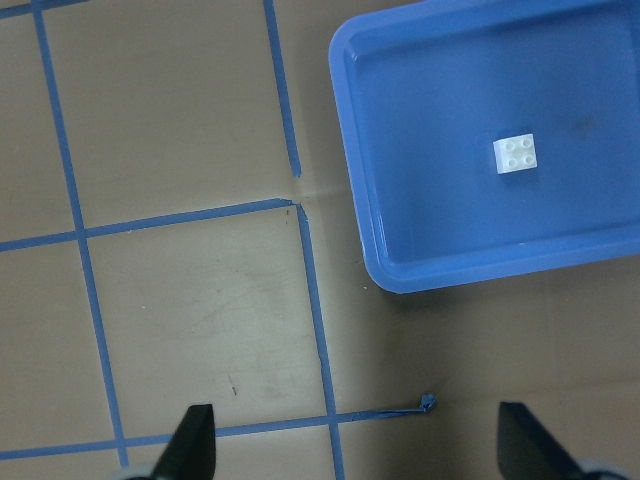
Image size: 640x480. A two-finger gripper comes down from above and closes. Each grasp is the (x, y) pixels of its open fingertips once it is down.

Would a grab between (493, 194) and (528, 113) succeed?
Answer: Yes

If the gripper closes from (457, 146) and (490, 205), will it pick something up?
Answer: No

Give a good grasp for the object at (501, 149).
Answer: [[482, 160], [540, 149]]

